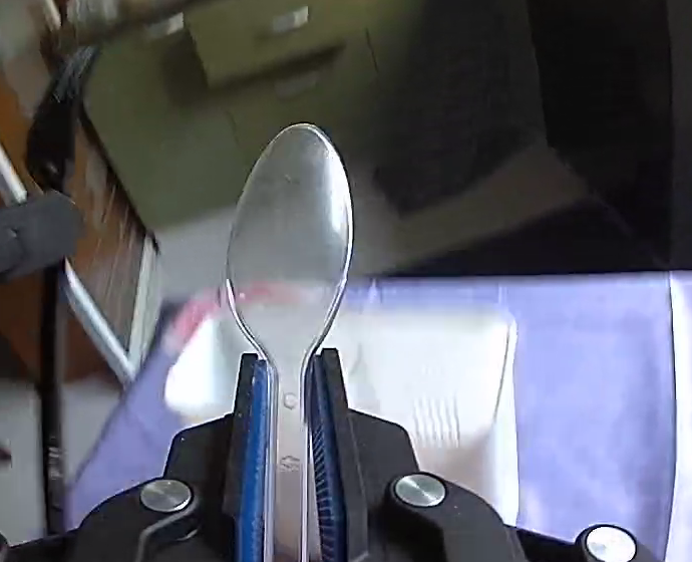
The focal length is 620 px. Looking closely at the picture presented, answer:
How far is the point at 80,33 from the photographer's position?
1580 mm

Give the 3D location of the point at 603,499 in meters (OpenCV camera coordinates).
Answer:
(0.146, 0.124, 0.312)

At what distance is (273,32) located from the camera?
1.565 metres

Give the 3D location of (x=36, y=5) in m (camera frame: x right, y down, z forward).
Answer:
(-0.918, -0.820, 1.551)

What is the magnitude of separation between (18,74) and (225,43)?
0.563 metres

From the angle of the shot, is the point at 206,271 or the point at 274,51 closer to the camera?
the point at 274,51

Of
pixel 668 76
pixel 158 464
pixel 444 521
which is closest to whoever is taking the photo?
pixel 444 521

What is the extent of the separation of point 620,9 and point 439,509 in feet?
4.135

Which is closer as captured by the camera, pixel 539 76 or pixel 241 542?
pixel 241 542

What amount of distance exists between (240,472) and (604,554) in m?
0.054

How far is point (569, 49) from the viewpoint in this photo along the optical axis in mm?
1378

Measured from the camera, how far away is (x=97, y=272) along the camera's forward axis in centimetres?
154.0

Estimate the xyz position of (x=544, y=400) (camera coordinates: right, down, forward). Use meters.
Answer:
(0.127, 0.078, 0.377)

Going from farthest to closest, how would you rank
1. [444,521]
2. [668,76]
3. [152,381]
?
1. [668,76]
2. [152,381]
3. [444,521]

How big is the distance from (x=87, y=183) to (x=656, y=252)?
1528mm

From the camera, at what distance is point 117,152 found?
179.2 cm

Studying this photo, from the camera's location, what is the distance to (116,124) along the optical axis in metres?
1.731

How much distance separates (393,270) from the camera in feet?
5.500

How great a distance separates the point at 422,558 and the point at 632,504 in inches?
11.33

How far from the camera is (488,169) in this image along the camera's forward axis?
6.283 feet

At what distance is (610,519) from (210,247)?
1.811m

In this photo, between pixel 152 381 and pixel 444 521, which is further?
pixel 152 381

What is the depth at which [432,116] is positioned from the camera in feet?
6.314
